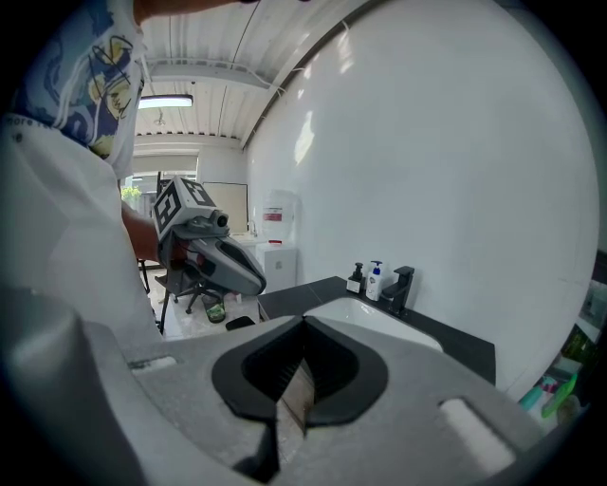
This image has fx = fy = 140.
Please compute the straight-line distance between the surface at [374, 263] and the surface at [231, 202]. 3016 mm or so.
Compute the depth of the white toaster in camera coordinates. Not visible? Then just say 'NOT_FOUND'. NOT_FOUND
